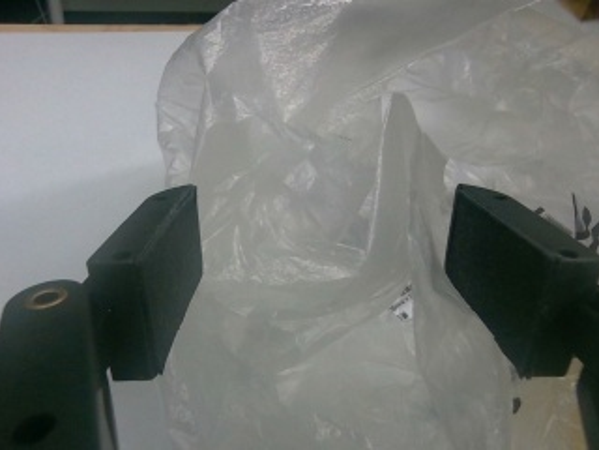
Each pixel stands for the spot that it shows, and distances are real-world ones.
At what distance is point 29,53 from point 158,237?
1.003 ft

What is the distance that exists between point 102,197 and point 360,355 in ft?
0.486

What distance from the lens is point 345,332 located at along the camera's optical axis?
6.45 inches

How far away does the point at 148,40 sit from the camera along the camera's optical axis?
36.9cm

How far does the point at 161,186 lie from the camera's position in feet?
0.735

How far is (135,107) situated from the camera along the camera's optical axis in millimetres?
278

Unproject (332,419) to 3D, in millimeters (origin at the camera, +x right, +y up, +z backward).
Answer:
(11, -65, -137)

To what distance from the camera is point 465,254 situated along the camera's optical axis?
0.330 ft

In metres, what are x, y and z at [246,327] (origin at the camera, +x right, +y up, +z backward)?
(-0.021, -0.041, -0.162)

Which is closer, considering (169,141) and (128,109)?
(169,141)

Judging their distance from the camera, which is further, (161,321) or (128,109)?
(128,109)

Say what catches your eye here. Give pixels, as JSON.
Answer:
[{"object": "crumpled clear plastic bag", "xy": [306, 141]}]

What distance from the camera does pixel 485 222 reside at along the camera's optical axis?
0.093m

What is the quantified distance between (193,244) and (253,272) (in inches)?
2.99

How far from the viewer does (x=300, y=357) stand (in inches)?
6.09

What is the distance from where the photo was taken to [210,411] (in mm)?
133

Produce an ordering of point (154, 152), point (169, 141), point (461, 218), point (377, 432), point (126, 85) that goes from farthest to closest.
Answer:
point (126, 85) → point (154, 152) → point (169, 141) → point (377, 432) → point (461, 218)

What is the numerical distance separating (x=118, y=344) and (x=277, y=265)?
0.360 ft
